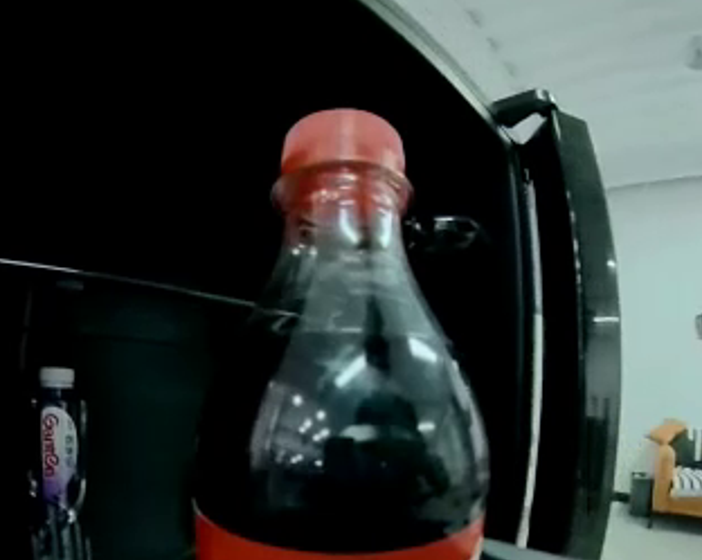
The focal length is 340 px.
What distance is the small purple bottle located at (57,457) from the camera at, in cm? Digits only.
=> 20.7
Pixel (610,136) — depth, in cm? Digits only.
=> 254.1
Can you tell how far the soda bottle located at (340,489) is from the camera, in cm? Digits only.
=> 4.4
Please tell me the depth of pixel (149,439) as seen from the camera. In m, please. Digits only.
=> 0.300
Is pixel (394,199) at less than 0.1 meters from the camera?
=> Yes.
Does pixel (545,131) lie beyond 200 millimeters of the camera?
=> Yes.
